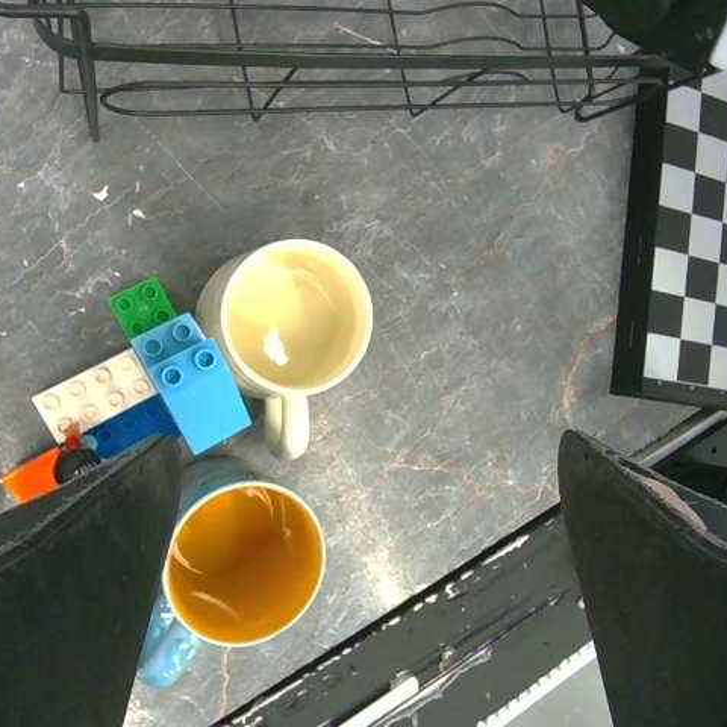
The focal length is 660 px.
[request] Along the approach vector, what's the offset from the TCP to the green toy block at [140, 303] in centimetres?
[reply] 19.6cm
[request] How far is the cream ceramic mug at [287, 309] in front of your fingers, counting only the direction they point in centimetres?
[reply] 24.0cm
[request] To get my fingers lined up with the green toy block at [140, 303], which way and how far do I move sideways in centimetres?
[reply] 13.6cm left
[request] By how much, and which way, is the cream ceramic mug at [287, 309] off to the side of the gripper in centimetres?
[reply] 5.8cm left
